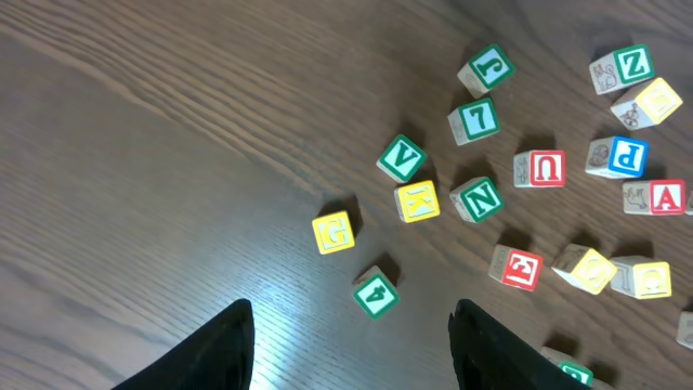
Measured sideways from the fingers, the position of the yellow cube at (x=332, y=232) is 1.3 cm left.
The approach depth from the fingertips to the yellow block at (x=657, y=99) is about 23.0 cm.
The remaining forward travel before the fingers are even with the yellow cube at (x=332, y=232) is 17.9 cm.
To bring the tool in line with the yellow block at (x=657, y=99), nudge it right.
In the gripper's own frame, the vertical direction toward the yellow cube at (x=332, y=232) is down.
